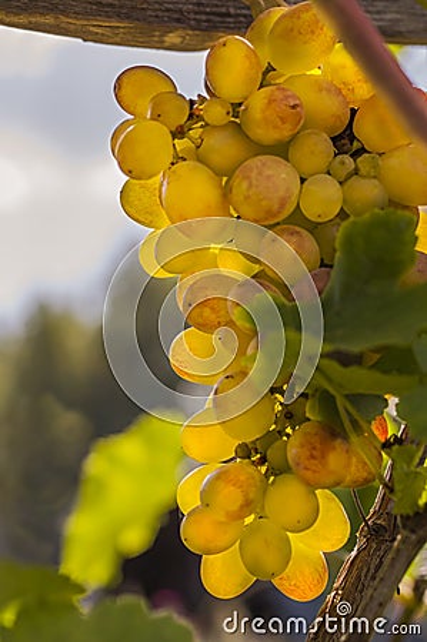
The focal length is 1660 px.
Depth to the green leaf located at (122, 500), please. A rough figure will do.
69 cm
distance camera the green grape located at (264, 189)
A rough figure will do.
42 cm
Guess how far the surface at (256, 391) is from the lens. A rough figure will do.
42 cm
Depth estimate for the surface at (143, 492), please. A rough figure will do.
68 cm
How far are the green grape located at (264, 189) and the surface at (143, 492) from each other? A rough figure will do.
28 cm
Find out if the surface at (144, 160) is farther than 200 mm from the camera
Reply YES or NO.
YES
